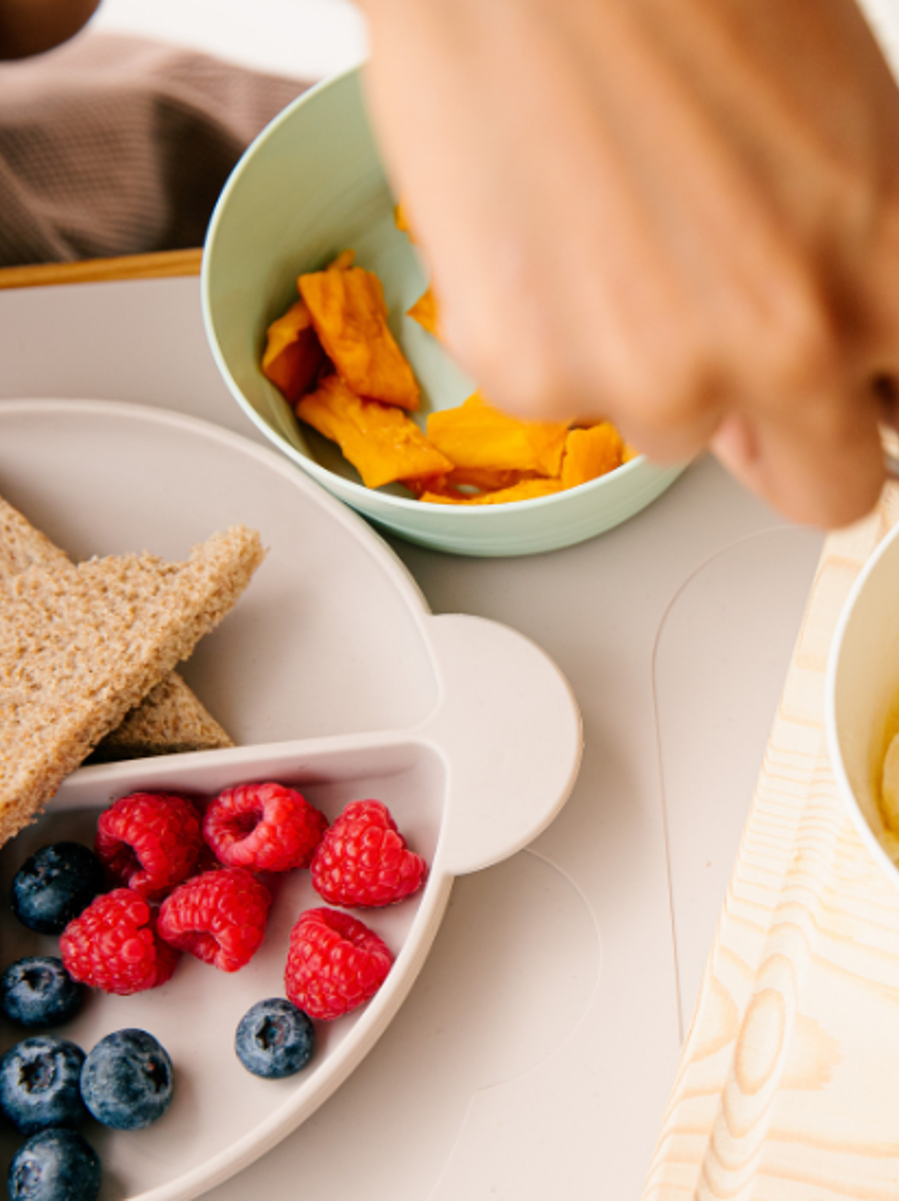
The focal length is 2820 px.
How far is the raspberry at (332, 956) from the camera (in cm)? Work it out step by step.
Endpoints: (328, 908), (328, 1020)
True size: about 2.3 cm
Size in the image = 1020 - 908 = 112 px
Depth = focal length * true size / size in the image = 2820 * 2.3 / 112 = 57.9 cm
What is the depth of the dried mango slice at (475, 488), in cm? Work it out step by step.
Endpoints: (416, 480), (533, 479)
True size: about 2.6 cm
Size in the image = sqrt((533 - 416)^2 + (480 - 479)^2) = 117 px
Depth = focal length * true size / size in the image = 2820 * 2.6 / 117 = 62.7 cm
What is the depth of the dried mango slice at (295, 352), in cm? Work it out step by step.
Endpoints: (264, 374), (314, 328)
True size: about 1.5 cm
Size in the image = sqrt((314 - 264)^2 + (374 - 328)^2) = 68 px
Depth = focal length * true size / size in the image = 2820 * 1.5 / 68 = 62.2 cm
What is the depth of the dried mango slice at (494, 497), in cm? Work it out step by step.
Endpoints: (419, 499), (561, 481)
True size: about 3.1 cm
Size in the image = sqrt((561 - 419)^2 + (499 - 481)^2) = 143 px
Depth = focal length * true size / size in the image = 2820 * 3.1 / 143 = 61.1 cm
